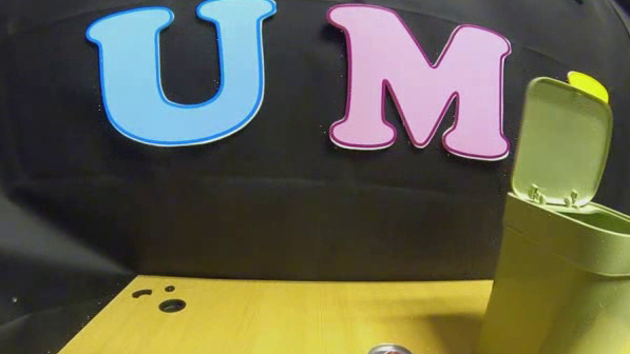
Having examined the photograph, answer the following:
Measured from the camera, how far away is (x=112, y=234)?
1.959 ft

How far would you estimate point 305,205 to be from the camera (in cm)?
62.0

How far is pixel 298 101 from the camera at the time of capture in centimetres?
57.0

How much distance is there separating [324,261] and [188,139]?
14.64 inches

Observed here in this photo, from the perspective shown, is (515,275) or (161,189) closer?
(515,275)

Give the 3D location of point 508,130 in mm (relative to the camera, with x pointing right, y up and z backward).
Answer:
(383, 128, -588)

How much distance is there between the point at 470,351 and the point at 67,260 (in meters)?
0.82

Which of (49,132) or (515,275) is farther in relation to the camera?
(49,132)

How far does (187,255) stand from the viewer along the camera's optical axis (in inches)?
24.89

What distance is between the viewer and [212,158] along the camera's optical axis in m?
0.58

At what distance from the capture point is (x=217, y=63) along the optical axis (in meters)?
0.54

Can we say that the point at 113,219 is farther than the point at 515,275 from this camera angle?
Yes

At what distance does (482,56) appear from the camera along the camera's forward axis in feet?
1.83

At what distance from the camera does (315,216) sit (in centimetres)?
62.9

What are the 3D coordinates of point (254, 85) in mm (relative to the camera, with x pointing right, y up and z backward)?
(-92, 180, -554)

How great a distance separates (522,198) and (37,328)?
0.96 metres

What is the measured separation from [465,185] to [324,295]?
0.38 m

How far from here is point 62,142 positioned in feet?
1.74

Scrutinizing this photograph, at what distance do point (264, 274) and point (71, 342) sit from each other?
407 mm

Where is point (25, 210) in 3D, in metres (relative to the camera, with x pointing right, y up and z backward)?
(-0.611, -0.041, -0.530)

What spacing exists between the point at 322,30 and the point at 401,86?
6.74 inches
